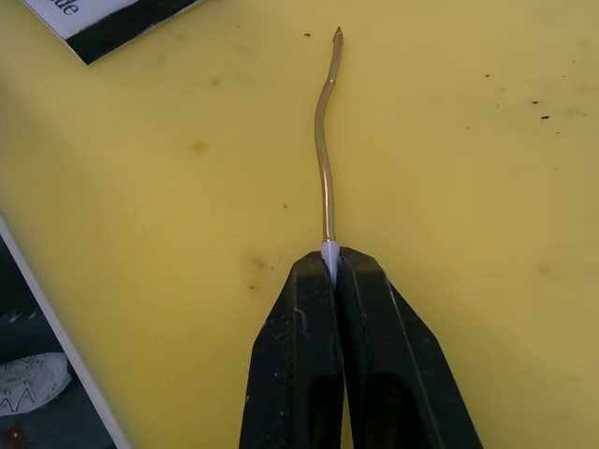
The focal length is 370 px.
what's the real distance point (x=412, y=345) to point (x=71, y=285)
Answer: 9.4 cm.
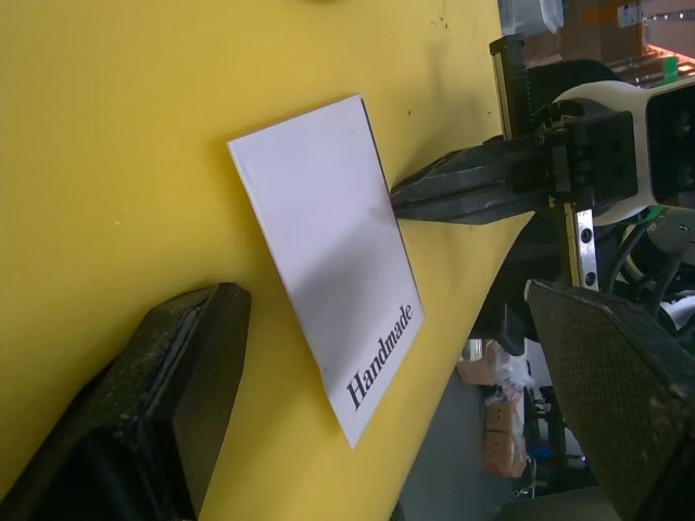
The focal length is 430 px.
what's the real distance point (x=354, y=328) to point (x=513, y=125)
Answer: 13.0 cm.
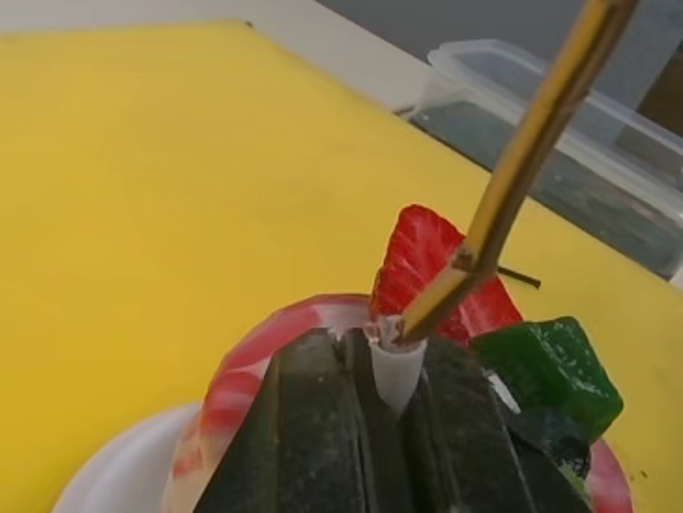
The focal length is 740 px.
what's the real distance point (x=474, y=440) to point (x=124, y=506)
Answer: 11.0 cm.
